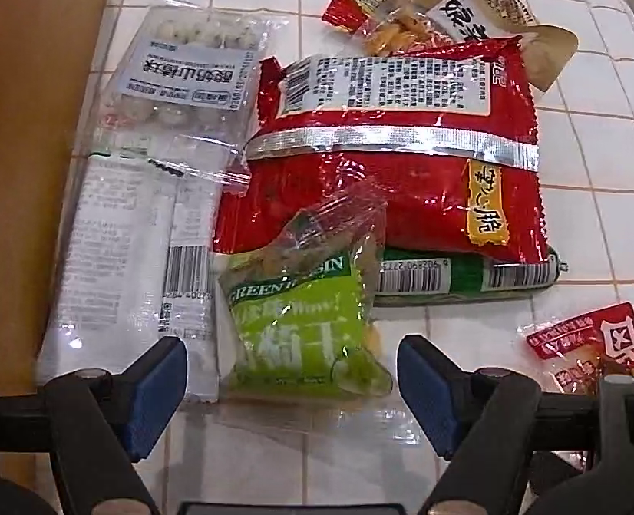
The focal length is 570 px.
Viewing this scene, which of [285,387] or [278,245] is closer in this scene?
[285,387]

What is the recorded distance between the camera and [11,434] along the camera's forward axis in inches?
3.29

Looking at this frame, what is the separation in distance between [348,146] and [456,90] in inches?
1.74

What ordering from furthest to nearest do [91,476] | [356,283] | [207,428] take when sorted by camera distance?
[207,428] → [356,283] → [91,476]

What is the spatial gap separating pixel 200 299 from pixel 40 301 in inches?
2.26

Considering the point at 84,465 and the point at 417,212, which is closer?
the point at 84,465

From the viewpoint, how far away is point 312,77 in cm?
21.1

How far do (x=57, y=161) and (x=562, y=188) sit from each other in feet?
0.735

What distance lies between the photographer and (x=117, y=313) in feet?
0.620

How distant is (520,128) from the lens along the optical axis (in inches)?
7.73

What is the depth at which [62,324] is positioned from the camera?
7.28 inches

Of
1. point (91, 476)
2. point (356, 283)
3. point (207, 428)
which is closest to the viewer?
point (91, 476)

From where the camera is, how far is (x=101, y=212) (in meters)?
0.205

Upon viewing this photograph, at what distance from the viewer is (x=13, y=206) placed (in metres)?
0.155

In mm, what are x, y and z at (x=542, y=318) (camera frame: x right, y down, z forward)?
(94, 27, 227)

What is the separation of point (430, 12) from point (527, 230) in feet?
0.357

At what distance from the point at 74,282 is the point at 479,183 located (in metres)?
0.146

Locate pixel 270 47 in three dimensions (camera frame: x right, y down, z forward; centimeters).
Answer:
(-2.2, -10.2, 26.7)

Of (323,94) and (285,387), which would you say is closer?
(285,387)

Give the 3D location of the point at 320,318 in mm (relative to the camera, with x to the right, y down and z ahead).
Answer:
(1, 17, 160)

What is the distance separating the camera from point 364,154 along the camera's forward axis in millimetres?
195

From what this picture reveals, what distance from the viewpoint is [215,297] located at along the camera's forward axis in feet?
0.687

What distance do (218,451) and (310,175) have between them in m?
0.102
